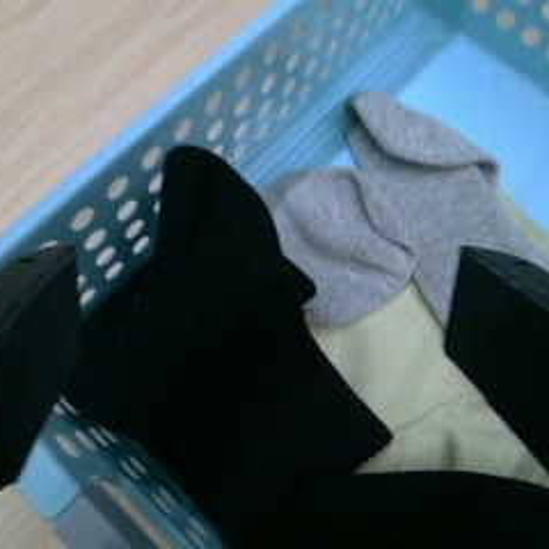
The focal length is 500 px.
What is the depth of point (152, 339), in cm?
17.1
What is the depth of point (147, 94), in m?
0.254
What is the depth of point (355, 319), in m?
0.213
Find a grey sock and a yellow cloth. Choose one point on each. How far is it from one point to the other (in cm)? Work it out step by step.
Grey sock: at (344, 236), depth ≈ 22.0 cm
Yellow cloth: at (383, 348), depth ≈ 21.0 cm
Gap across the image ≈ 5.0 cm
Depth gap = 22.0 − 21.0 = 1.0 cm
Distance = √(gap across the image² + depth gap²) = √(5.0² + 1.0²) = 5.1 cm
